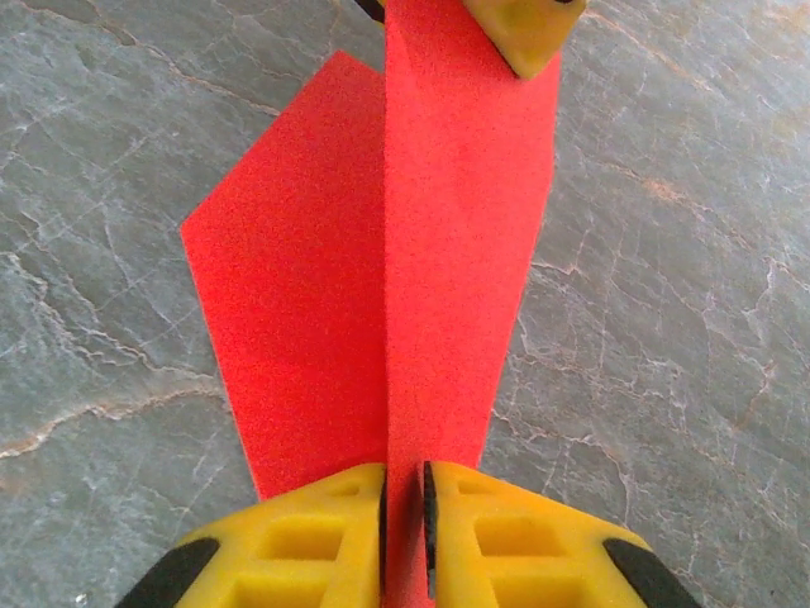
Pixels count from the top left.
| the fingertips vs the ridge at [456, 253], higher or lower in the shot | lower |
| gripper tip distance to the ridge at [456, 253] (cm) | 6 |
